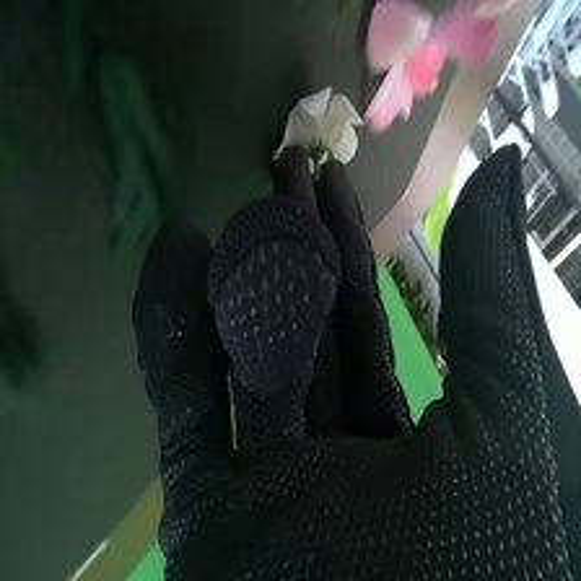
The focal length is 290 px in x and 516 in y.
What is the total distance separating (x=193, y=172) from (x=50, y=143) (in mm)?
48

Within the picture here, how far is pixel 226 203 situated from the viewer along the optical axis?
14.3 centimetres

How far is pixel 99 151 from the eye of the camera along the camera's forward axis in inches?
3.61

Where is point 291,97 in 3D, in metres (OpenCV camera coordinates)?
(-0.001, -0.051, 0.140)

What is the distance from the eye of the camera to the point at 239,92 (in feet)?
0.386

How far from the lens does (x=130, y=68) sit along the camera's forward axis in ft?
0.285

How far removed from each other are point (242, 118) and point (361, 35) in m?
0.071

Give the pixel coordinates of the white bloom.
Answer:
(317, 128)

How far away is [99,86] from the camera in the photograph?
0.083m

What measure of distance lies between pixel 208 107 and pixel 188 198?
25mm

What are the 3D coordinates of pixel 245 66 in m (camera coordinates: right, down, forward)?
(-0.019, -0.049, 0.114)

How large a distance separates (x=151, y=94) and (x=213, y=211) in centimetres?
4.9

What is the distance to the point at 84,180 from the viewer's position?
9.3cm

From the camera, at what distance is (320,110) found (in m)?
0.154

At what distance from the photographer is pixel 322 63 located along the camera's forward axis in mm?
143

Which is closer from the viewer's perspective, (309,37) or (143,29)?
(143,29)

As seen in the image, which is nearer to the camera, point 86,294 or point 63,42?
point 63,42
